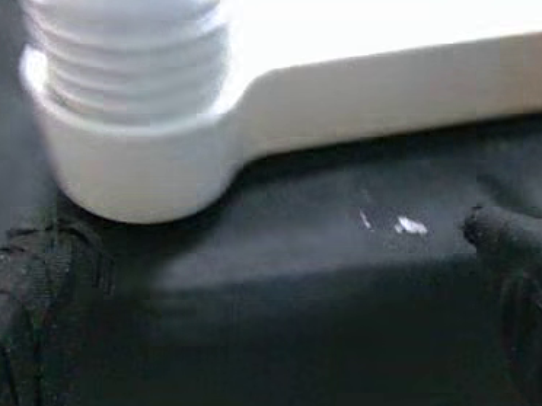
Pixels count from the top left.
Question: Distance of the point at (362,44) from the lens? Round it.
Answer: It's about 0.17 m away.

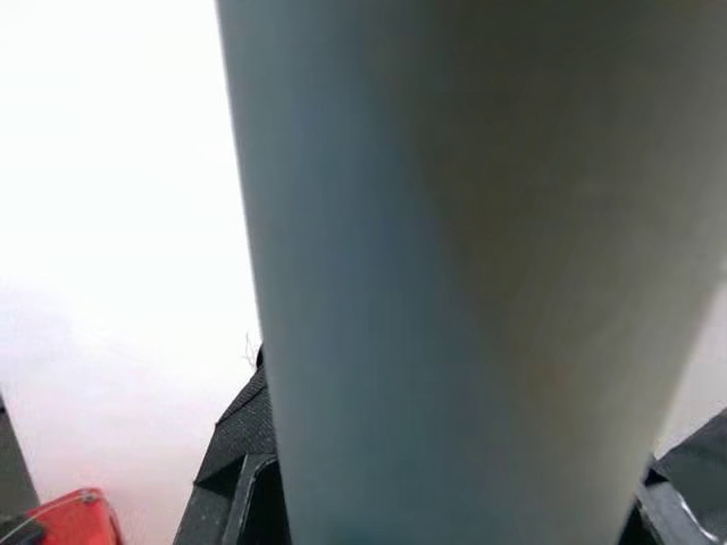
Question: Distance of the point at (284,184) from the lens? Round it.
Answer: It's about 0.05 m away.

